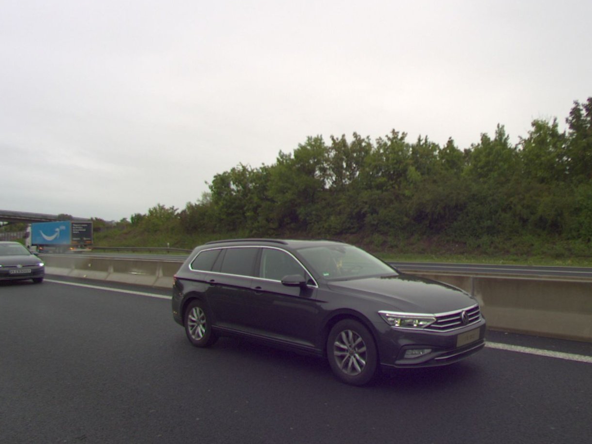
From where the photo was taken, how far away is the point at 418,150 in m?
38.8

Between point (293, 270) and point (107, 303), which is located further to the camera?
point (107, 303)

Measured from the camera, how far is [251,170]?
184ft

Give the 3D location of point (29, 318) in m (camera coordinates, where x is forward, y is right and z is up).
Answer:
(10.03, -5.11, -1.82)

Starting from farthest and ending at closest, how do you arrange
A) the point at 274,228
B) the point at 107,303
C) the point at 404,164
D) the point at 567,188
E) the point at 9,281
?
the point at 274,228, the point at 404,164, the point at 567,188, the point at 9,281, the point at 107,303

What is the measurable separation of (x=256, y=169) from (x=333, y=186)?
9.71m

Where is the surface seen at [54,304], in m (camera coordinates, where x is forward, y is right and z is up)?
(11.90, -5.53, -1.87)

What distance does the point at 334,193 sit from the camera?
4526 centimetres

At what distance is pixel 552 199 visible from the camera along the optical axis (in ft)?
94.8

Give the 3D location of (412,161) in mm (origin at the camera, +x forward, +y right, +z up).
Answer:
(38996, 9679, 4862)

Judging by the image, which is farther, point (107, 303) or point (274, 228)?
point (274, 228)

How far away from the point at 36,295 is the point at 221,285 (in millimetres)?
10044

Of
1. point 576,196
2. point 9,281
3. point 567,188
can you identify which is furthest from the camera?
point 567,188

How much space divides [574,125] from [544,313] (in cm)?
2951

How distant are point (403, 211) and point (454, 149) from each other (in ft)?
22.6

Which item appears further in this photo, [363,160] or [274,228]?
[274,228]

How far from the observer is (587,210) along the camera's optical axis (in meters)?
27.6

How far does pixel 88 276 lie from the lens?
19.0 meters

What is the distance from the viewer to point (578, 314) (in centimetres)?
629

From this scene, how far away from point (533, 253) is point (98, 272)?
2382 centimetres

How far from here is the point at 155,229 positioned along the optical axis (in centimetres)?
7022

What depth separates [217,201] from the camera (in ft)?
188

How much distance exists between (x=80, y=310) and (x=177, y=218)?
64.0 metres
